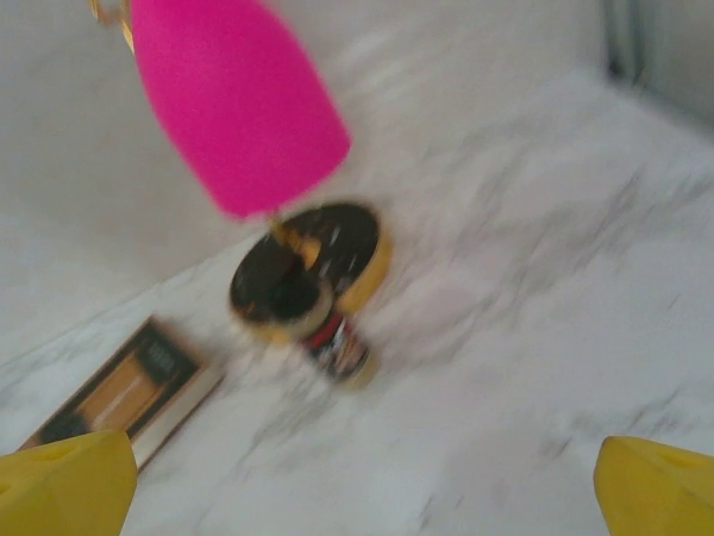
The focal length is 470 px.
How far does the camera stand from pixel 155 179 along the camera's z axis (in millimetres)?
465

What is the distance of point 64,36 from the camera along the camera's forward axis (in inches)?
14.71

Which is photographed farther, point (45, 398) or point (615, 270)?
point (45, 398)

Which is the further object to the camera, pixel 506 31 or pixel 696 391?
pixel 506 31

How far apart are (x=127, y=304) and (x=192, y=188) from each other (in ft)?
0.561

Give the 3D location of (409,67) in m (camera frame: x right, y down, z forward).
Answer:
(0.050, -0.188, 0.441)

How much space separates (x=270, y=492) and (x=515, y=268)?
218 mm

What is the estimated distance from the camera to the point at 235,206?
237 mm

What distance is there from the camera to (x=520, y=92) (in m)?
0.472

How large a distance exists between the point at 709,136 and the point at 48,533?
1.369ft

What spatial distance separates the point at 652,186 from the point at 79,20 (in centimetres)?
44.5

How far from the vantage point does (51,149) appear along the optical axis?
0.429 meters

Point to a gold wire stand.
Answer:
[294, 240]

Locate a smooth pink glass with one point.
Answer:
(232, 94)

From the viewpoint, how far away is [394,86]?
45.0 cm

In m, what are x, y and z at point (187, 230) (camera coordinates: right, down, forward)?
(-0.184, -0.040, 0.509)

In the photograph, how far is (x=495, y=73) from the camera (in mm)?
456

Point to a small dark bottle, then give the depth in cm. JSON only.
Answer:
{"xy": [337, 340], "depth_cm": 28.6}

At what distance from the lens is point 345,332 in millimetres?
290

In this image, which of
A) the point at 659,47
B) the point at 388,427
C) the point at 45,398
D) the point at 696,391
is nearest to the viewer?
the point at 696,391
